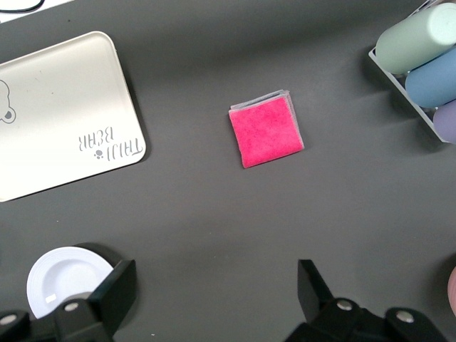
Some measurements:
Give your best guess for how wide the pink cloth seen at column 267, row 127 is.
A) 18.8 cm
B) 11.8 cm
B) 11.8 cm
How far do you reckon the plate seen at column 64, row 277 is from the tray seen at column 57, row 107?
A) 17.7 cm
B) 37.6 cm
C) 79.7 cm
B) 37.6 cm
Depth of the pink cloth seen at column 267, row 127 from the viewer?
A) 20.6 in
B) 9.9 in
A) 20.6 in
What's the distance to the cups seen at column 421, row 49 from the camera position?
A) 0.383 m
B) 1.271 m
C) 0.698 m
A) 0.383 m
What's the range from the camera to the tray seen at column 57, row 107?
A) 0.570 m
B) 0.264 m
A) 0.570 m
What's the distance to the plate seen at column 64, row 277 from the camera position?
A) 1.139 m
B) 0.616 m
B) 0.616 m
